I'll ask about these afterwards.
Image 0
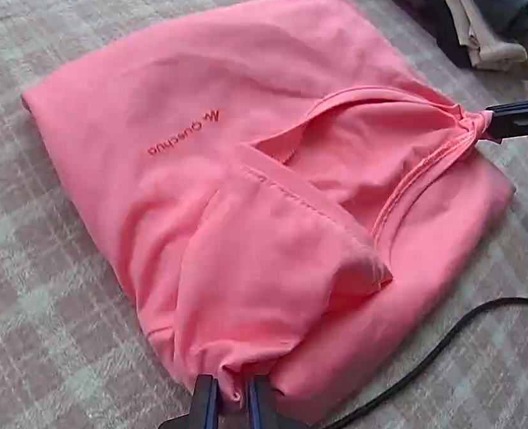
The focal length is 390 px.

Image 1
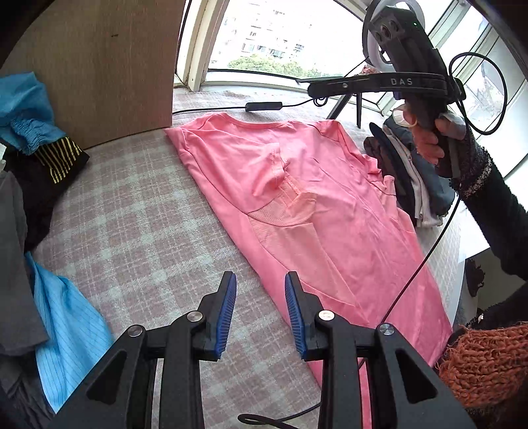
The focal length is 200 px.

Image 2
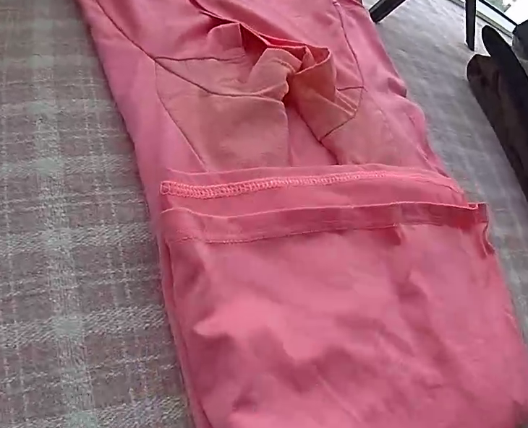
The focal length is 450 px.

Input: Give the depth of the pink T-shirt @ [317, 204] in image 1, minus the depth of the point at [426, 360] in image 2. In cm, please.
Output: 4.0 cm
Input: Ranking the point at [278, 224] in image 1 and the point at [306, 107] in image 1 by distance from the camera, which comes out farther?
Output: The point at [306, 107] in image 1
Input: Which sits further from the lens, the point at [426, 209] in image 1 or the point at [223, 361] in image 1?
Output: The point at [426, 209] in image 1
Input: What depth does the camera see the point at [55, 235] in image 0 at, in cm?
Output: Approximately 16.2 cm
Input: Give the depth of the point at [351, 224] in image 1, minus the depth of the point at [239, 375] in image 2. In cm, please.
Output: 10.4 cm
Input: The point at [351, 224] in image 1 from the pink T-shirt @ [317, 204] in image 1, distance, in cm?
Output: Approximately 6.7 cm
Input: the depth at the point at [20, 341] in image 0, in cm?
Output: Approximately 13.6 cm
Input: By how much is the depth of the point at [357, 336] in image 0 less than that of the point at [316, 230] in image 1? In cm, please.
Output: 10.4 cm
